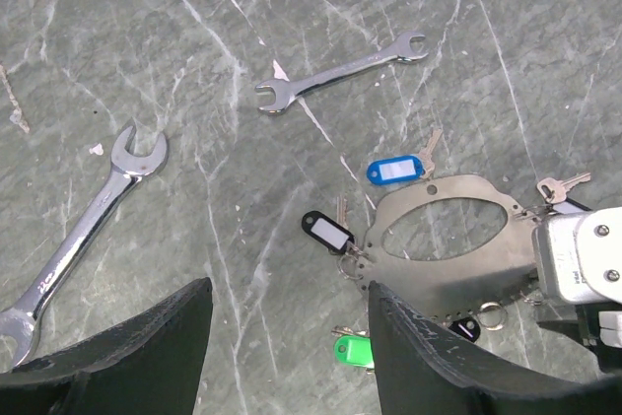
[request] If the bare key at [563, 187] drifted to the left in the image and the green tag at [351, 351] didn't move, would the two get closer horizontally?
A. yes B. no
[reply] A. yes
[request] On a round trip from its current spot to the bare key at [563, 187] and back, does the gripper's outbound leg head left in the camera view?
A. no B. yes
[reply] A. no
